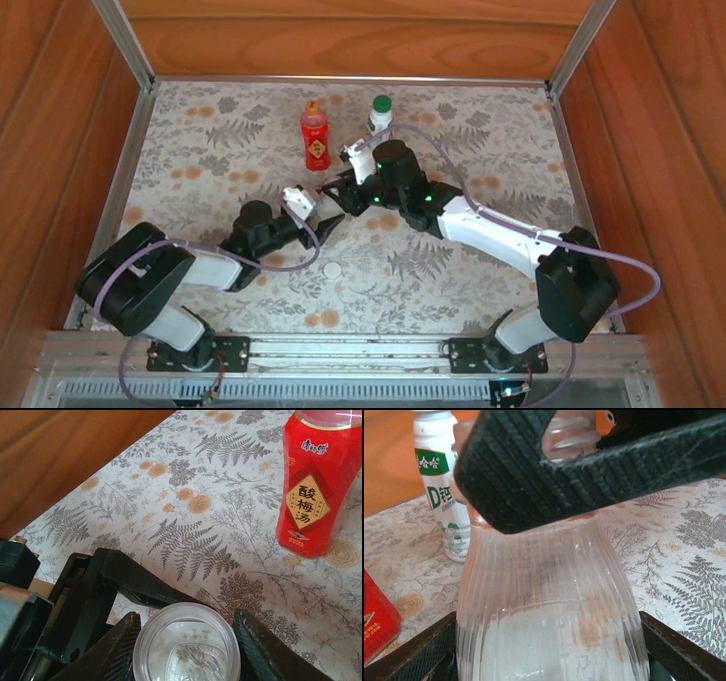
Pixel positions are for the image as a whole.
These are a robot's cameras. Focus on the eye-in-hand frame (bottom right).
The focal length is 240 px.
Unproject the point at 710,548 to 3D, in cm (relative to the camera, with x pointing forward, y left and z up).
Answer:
(33.0, -23.2, -0.5)

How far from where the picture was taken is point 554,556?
7.0cm

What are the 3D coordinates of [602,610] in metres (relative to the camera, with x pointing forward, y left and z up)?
(0.070, -0.017, -0.019)

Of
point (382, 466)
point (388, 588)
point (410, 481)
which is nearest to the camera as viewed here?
point (388, 588)

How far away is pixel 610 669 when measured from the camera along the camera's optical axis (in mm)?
67

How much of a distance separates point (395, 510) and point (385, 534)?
0.291 ft

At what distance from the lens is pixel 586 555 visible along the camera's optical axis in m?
0.072

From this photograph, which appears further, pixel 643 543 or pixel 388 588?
pixel 643 543

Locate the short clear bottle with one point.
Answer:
(548,596)

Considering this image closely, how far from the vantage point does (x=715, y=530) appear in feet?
1.203

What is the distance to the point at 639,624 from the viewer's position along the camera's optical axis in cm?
8.2

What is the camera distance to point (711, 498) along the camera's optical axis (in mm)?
451

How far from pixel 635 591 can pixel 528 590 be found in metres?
0.233

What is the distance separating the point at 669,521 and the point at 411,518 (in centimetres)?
44.7

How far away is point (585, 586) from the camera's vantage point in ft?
0.231

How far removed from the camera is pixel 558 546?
0.070 metres
